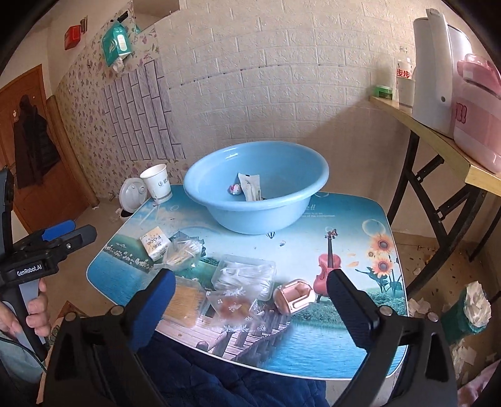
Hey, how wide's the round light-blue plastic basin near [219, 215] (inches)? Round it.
That'd be about 8 inches.
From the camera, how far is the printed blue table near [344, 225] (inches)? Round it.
Estimated at 13 inches.
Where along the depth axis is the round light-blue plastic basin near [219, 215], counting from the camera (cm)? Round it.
Roughly 30 centimetres from the viewpoint.
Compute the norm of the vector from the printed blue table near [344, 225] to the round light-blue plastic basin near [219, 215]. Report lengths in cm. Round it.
Somewhere around 23 centimetres.
